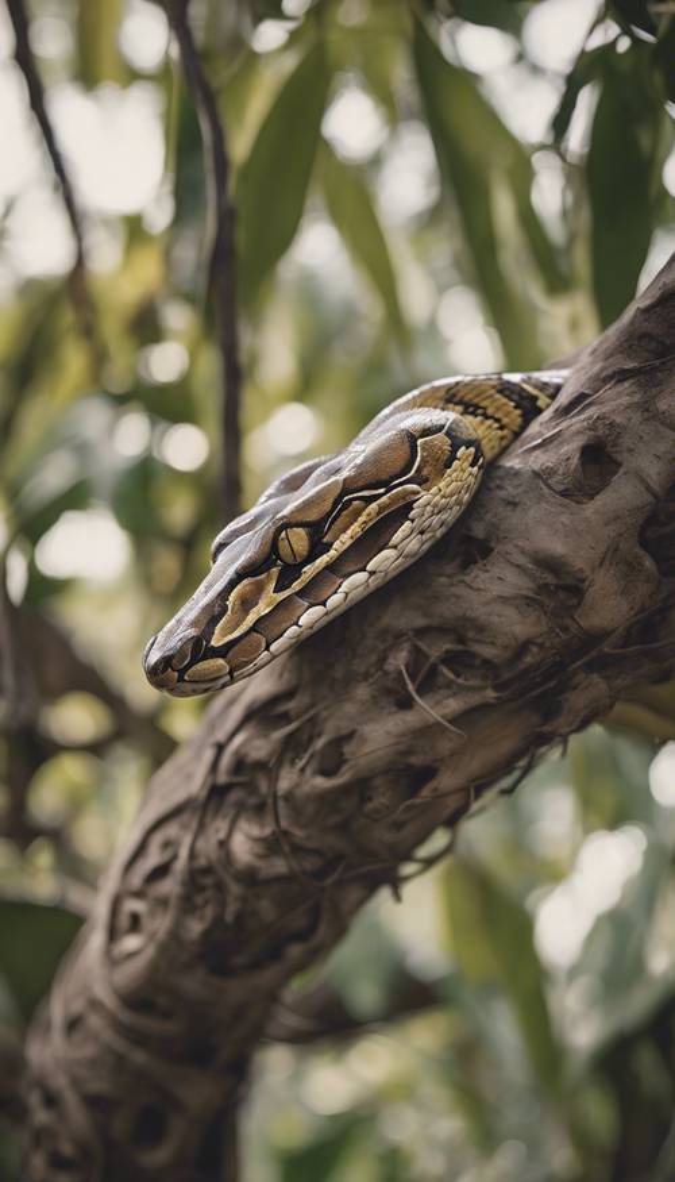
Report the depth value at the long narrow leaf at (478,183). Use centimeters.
About 72.4 centimeters.

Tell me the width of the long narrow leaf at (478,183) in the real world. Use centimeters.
About 3.2 centimeters.

